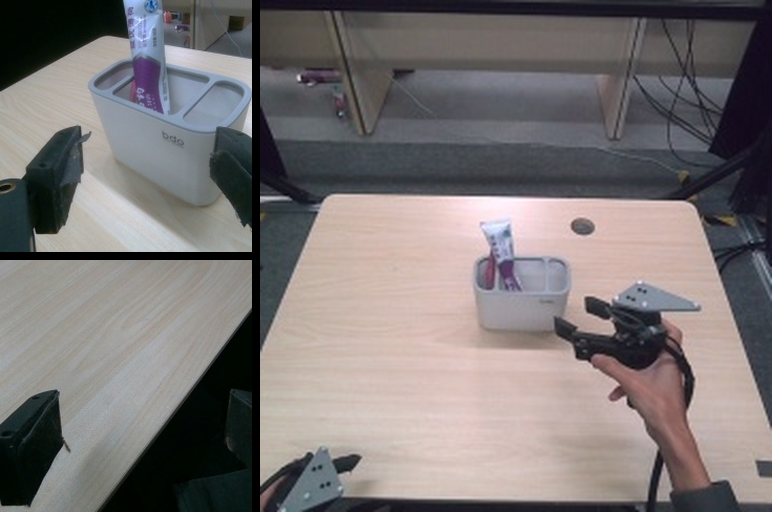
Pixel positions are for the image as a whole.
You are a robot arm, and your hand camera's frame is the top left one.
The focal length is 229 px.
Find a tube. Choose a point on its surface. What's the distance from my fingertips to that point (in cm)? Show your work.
Where the fingertips would meet: at (144, 139), depth ≈ 11.2 cm
Tube: at (146, 58), depth ≈ 22.2 cm
Forward = object depth − fingertip depth = 22.2 − 11.2 = 11.0 cm
Right of the fingertips ≈ 1.1 cm
Down from the fingertips ≈ -7.2 cm
Total distance = √(forward² + right² + down²) = √(11.0² + 1.1² + (-7.2)²) = 13.2 cm
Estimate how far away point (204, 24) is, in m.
1.526
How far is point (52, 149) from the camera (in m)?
0.080
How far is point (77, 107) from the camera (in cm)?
41.2
